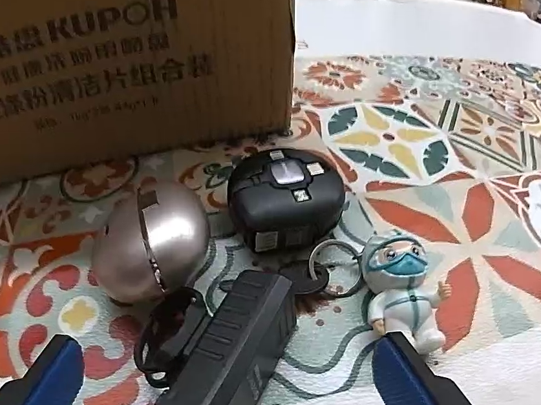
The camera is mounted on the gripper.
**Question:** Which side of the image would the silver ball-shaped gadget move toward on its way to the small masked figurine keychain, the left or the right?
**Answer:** right

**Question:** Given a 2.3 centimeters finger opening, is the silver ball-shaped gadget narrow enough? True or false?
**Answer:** false

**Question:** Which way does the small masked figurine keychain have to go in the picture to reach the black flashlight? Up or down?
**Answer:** down

